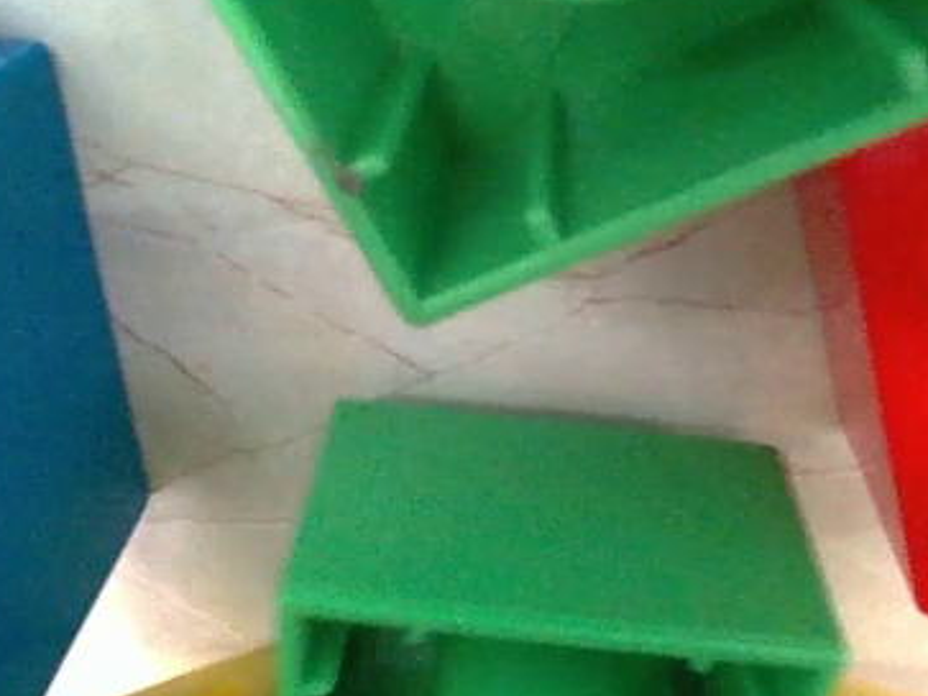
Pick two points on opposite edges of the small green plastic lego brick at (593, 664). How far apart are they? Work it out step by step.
Real span ≈ 3.2 cm
Endpoints: (279, 664), (839, 664)
Apparent span = 839 - 279 = 560 px
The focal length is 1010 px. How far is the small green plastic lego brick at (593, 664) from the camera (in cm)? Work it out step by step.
Distance = focal length × real span / apparent span = 1010 × 3.2 / 560 = 5.8 cm
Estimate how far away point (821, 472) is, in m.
0.08
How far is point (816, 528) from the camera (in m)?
0.08
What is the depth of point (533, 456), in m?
0.07
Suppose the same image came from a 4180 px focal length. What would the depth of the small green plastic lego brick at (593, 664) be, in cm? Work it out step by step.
Distance = focal length × real span / apparent span = 4180 × 3.2 / 560 = 23.9 cm
